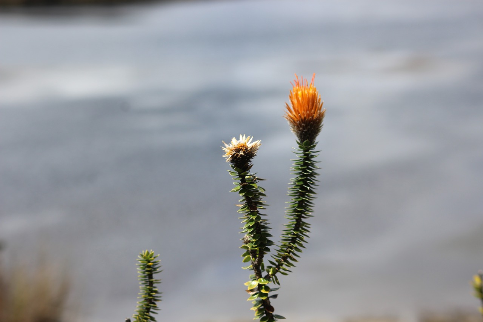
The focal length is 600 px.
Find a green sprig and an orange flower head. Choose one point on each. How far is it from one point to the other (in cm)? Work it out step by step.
Green sprig: at (254, 239), depth ≈ 36.8 cm
Orange flower head: at (305, 110), depth ≈ 39.6 cm
Gap across the image ≈ 8.8 cm
Depth gap = 39.6 - 36.8 = 2.8 cm
Straight-line distance = sqrt(gap across the image^2 + depth gap^2) = sqrt(8.8^2 + 2.8^2) = 9.2 cm
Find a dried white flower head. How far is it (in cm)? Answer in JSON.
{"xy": [241, 151], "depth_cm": 37.2}
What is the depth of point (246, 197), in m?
0.374
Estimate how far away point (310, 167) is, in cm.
40.8
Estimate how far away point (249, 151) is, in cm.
37.4
